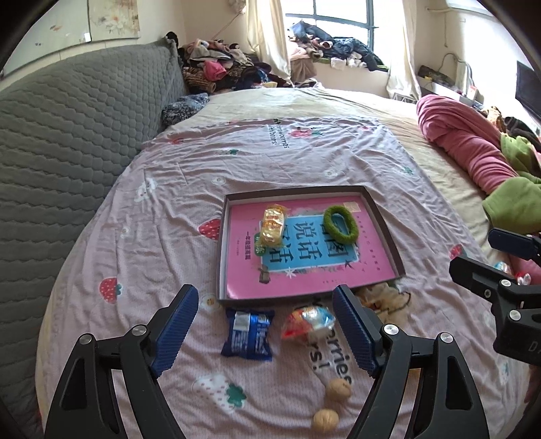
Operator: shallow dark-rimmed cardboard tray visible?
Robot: Yes.
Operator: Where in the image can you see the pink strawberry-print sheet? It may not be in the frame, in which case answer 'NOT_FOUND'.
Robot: (162,236)
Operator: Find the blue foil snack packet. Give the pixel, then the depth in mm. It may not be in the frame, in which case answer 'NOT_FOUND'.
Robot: (248,334), 264 mm
